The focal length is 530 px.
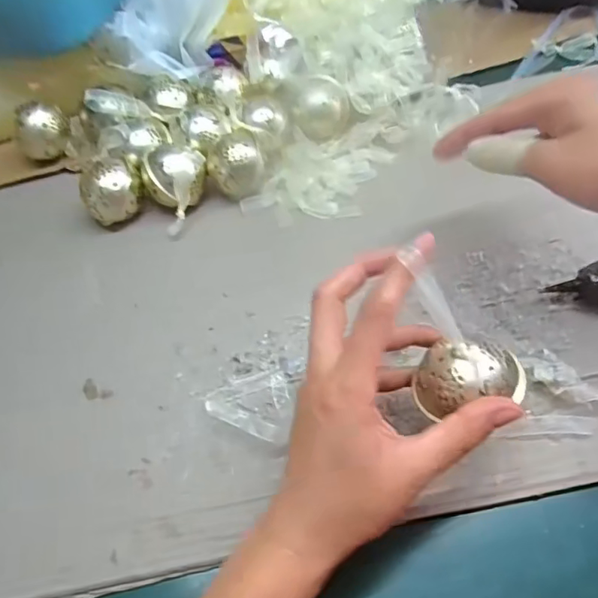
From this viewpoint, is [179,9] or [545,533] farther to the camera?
[179,9]

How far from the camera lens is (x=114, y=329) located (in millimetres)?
427

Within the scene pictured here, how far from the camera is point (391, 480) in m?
0.259

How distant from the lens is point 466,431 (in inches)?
10.53

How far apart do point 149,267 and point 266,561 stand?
27.4 centimetres

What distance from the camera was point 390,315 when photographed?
0.261 meters

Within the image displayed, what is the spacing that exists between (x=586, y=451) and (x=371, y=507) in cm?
17.6

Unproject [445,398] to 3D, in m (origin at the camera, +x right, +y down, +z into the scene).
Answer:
(0.079, 0.053, 0.286)

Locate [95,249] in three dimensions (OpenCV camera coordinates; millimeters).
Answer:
(-179, -43, 469)

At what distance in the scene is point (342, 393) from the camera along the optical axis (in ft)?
0.848

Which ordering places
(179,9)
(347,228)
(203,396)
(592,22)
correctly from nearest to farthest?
(203,396) → (347,228) → (179,9) → (592,22)

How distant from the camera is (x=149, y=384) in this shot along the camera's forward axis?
15.63 inches

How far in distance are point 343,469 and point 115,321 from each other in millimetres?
250

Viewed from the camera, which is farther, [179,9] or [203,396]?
[179,9]

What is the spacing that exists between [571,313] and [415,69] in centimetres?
27.5

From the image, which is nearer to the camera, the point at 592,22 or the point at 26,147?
the point at 26,147

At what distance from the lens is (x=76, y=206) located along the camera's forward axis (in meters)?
0.495

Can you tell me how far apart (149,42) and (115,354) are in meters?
0.315

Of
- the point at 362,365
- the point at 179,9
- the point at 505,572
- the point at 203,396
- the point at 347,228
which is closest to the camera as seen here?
the point at 362,365

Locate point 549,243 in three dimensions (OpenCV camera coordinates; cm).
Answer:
(20.6, -4.5, 43.8)

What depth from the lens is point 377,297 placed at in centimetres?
26.2

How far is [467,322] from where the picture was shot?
40.3 cm

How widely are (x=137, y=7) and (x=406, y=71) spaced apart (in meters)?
0.275
